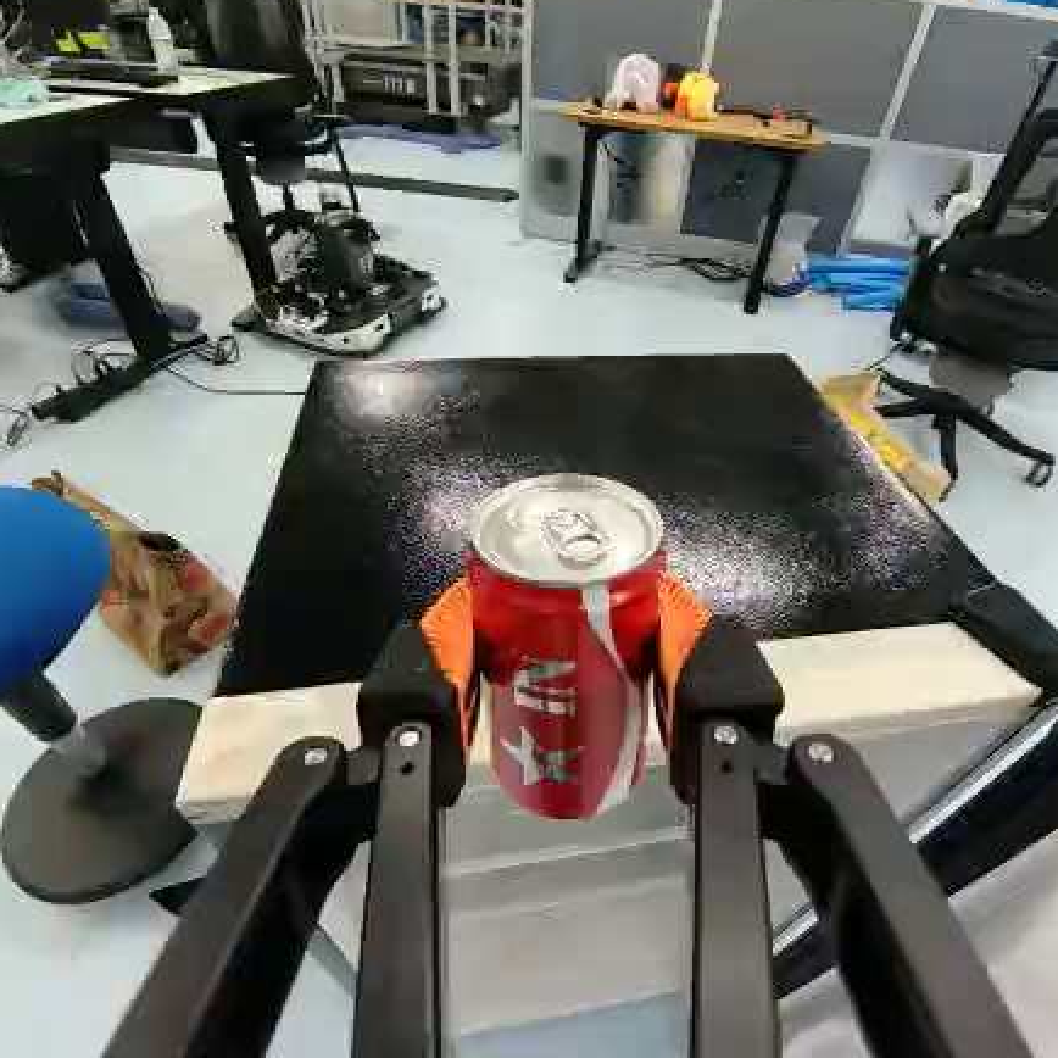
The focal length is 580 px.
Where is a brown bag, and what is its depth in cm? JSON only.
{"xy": [166, 605], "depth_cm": 104.5}
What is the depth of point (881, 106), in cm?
254.9
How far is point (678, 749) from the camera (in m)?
0.132
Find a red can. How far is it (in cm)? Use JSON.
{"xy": [564, 678], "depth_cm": 15.9}
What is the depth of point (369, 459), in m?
0.428
